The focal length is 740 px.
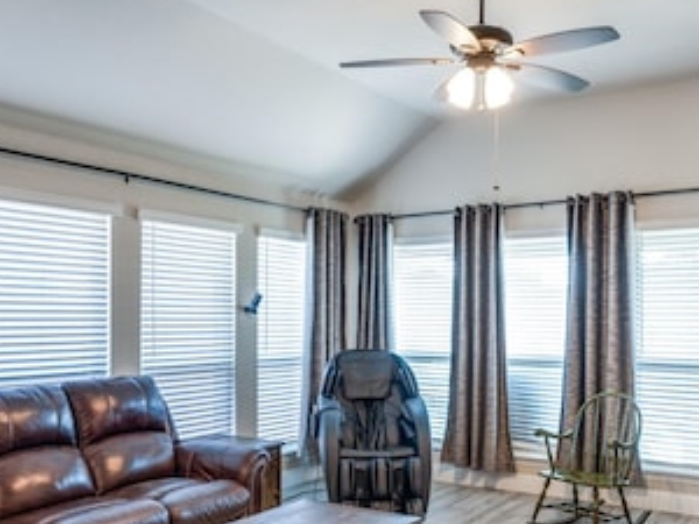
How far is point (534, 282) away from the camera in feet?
19.0

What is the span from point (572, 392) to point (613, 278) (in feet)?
2.90

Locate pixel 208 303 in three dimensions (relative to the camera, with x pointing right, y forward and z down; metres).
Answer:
(-1.03, 5.43, 0.32)

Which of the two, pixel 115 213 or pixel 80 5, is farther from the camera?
pixel 115 213

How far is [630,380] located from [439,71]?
2559 millimetres

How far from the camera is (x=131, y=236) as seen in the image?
492 cm

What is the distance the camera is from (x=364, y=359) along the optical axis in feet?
17.6

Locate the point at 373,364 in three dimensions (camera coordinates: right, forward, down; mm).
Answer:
(181, 5342, 761)

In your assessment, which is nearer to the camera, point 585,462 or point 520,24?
point 520,24

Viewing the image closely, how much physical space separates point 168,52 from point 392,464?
2.86 metres

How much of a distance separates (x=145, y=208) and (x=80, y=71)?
3.37 feet

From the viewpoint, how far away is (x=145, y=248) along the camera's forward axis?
5.01 meters

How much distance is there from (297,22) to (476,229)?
232cm

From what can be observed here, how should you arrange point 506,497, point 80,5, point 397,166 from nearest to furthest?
point 80,5, point 506,497, point 397,166

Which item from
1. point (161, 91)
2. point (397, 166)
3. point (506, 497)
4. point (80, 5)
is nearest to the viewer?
point (80, 5)

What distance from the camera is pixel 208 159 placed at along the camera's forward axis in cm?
551

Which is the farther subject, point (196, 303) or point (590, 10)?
point (196, 303)

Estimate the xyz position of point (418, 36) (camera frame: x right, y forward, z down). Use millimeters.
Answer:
(410, 4524, -1306)

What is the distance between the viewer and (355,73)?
5.35 m

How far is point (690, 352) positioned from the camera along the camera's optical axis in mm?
5088

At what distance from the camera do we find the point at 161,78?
457 centimetres

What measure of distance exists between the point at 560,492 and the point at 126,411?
10.9 ft

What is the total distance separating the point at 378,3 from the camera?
4087mm
